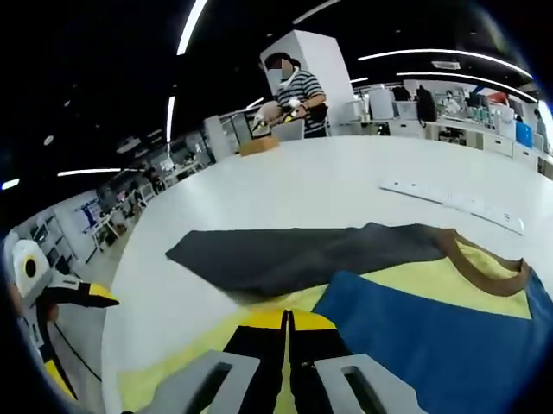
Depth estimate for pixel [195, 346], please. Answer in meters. 0.130m
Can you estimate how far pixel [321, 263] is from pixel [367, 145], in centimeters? 63.3cm
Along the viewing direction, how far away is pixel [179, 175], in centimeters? 438.3cm
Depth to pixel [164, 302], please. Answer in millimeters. 198mm
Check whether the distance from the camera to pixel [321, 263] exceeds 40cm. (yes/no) No
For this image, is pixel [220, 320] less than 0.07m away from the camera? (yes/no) No
